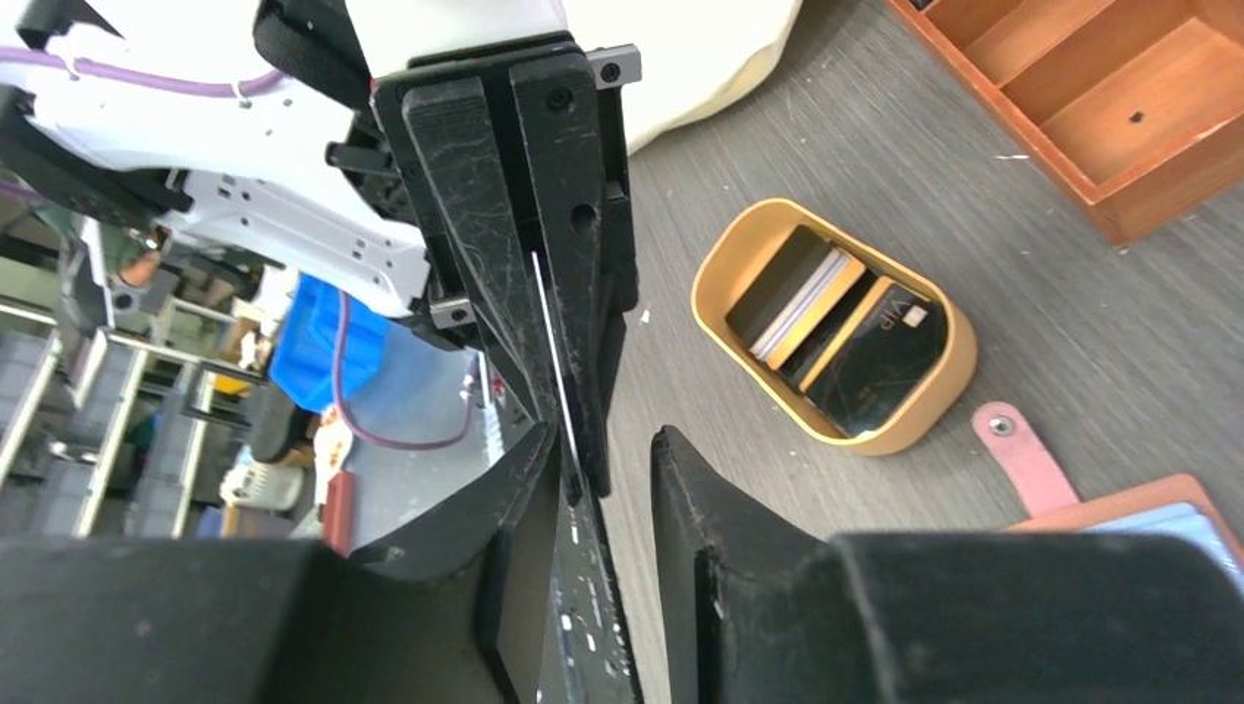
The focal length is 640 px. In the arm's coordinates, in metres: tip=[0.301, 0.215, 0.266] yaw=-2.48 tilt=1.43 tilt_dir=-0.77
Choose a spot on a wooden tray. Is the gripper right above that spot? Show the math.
Wooden tray: pixel (1103, 77)
Spot straight below the gripper: (966, 573)
Error right in the picture ≈ 0.134 m
Error up in the picture ≈ 0.232 m
Picture right, in the arm's axes = (cos(yaw), sin(yaw)) = (cos(-2.48), sin(-2.48)) = (-0.789, -0.614)
Picture up, in the arm's axes = (-sin(yaw), cos(yaw)) = (0.614, -0.789)
Move = error right * picture right + error up * picture up = 0.134 * (-0.789, -0.614) + 0.232 * (0.614, -0.789) = (0.037, -0.265) m
Target = tip + move = (0.301, 0.215) + (0.037, -0.265) = (0.338, -0.050) m
Distance to move = sqrt(0.037^2 + (-0.265)^2) = 0.268 m
Lined up (within 0.02 m)? 0.268 >= 0.02, so no
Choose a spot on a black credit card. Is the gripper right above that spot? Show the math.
Black credit card: pixel (892, 351)
Spot straight below the gripper: (966, 573)
Error right in the picture ≈ -0.005 m
Error up in the picture ≈ 0.122 m
Picture right, in the arm's axes = (cos(yaw), sin(yaw)) = (cos(-2.48), sin(-2.48)) = (-0.789, -0.614)
Picture up, in the arm's axes = (-sin(yaw), cos(yaw)) = (0.614, -0.789)
Move = error right * picture right + error up * picture up = -0.005 * (-0.789, -0.614) + 0.122 * (0.614, -0.789) = (0.079, -0.093) m
Target = tip + move = (0.301, 0.215) + (0.079, -0.093) = (0.380, 0.122) m
Distance to move = sqrt(0.079^2 + (-0.093)^2) = 0.122 m
Lined up (within 0.02 m)? 0.122 >= 0.02, so no
